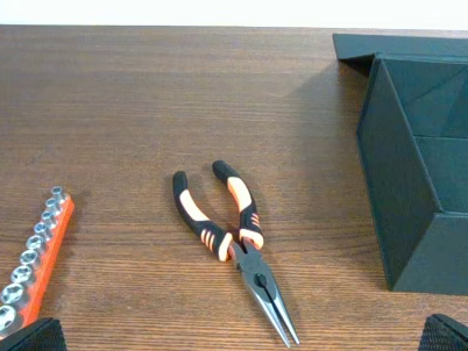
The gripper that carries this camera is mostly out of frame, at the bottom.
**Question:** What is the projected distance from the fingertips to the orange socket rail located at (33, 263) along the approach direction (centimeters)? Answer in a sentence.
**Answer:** Moving straight along its axis, the tool tip reaches the level of the orange socket rail located at (33, 263) after 13.5 cm.

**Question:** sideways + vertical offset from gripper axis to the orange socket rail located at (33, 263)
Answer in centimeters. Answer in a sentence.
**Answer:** The in-plane displacement from the gripper axis to the orange socket rail located at (33, 263) amounts to 14.0 cm left and 7.4 cm down.

